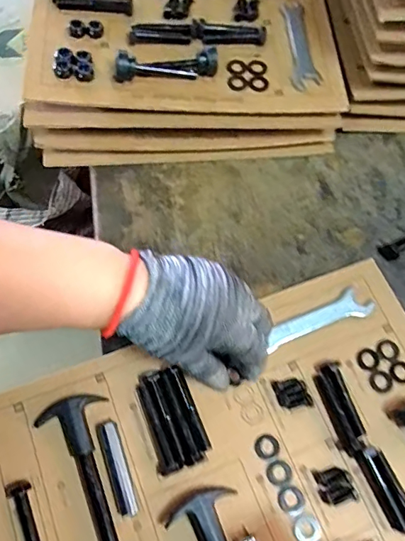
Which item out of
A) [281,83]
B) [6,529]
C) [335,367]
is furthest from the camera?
[281,83]

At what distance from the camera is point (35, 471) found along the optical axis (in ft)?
1.154

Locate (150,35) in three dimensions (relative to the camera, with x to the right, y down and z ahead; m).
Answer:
(-0.053, -0.234, 0.468)

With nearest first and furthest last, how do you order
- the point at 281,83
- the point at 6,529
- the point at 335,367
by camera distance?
the point at 6,529
the point at 335,367
the point at 281,83

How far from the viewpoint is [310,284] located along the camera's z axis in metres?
0.439

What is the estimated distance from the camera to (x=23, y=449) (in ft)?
1.170

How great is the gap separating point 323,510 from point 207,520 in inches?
3.59

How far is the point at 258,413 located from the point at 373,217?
0.231m

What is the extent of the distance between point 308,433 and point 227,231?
0.638ft

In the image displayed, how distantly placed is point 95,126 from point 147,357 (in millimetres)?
224

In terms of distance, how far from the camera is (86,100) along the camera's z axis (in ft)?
1.398

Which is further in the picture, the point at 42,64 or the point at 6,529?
the point at 42,64

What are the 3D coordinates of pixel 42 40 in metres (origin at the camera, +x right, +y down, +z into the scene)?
(-0.156, -0.223, 0.445)

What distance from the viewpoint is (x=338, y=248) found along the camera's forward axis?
46.7 centimetres

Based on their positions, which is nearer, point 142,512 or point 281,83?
point 142,512

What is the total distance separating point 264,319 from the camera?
35.9cm

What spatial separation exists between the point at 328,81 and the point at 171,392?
0.329 metres

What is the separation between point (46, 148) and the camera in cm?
45.5

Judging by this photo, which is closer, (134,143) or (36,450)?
(36,450)

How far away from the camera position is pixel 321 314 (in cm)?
42.7

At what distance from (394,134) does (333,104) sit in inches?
4.38

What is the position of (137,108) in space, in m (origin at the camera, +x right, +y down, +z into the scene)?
(-0.061, -0.151, 0.438)

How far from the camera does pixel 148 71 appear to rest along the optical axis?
1.446 feet
